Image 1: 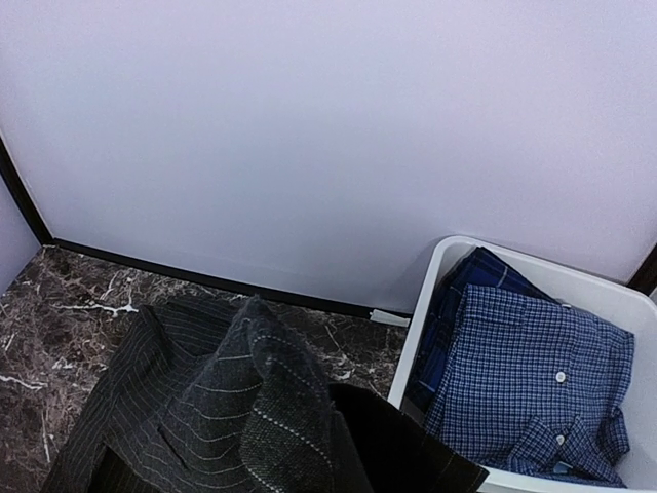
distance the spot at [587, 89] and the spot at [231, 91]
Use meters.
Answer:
0.382 meters
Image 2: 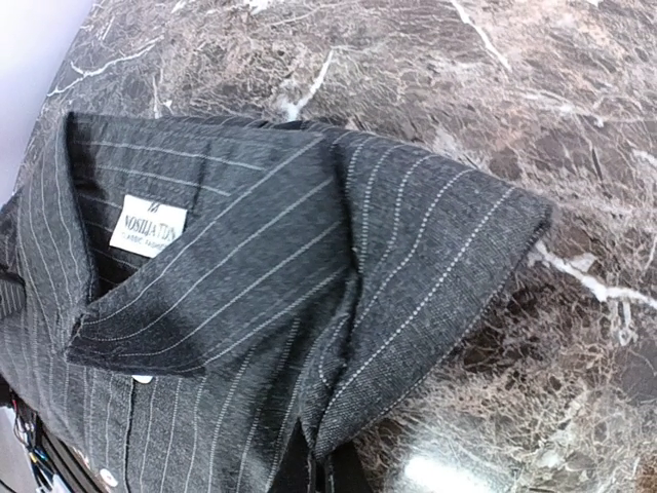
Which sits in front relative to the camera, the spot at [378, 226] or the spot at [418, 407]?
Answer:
the spot at [378, 226]
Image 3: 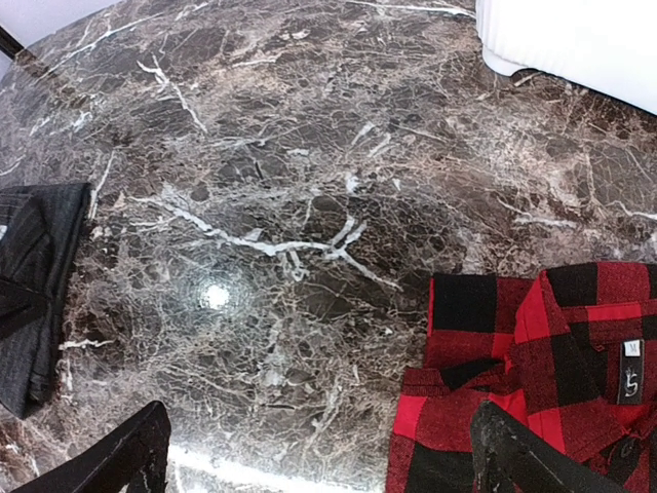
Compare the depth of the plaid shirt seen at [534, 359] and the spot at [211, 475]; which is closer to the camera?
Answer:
the plaid shirt seen at [534, 359]
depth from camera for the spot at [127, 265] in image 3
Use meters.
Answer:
0.254 meters
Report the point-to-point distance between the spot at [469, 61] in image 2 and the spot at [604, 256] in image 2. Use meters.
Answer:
0.122 meters
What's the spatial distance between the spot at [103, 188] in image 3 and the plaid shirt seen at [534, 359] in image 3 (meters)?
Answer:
0.357 meters
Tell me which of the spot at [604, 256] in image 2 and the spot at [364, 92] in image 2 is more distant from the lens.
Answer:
the spot at [364, 92] in image 2
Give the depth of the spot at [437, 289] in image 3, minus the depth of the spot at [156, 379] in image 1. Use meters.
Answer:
-0.242 meters
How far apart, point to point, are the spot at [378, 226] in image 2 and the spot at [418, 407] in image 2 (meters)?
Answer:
0.095 meters
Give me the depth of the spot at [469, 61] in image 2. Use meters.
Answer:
0.162 meters
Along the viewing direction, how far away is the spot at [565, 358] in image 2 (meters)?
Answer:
0.129 meters
